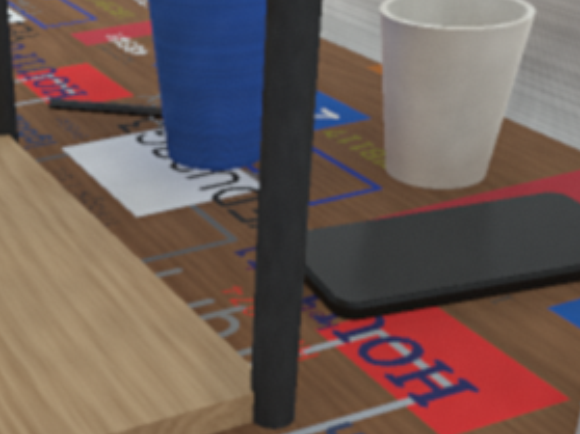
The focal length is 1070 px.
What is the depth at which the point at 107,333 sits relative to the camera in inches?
15.62

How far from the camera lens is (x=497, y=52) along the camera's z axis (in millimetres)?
524

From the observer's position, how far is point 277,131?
1.063ft

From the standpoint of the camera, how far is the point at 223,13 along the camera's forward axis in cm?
52.5

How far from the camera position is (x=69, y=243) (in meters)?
0.46

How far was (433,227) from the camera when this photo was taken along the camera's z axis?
0.50m
